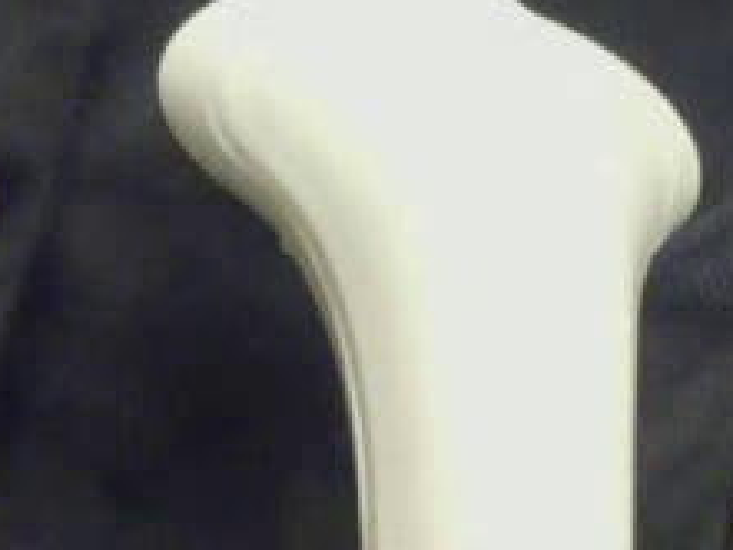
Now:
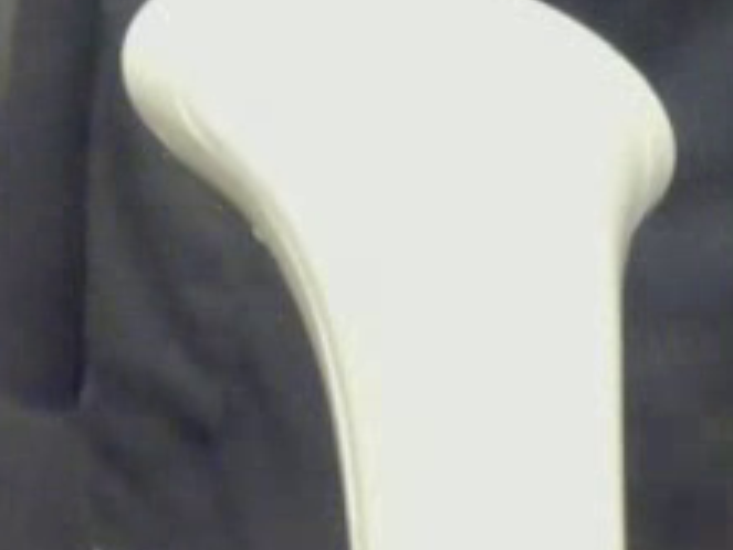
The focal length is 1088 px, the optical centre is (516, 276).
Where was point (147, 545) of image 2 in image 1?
out of view
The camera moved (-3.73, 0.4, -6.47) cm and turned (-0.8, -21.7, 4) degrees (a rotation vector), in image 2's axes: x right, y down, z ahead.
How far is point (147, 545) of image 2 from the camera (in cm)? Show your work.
Same point in image 1: out of view, so can't triangulate
Estimated depth: about 37.1 cm
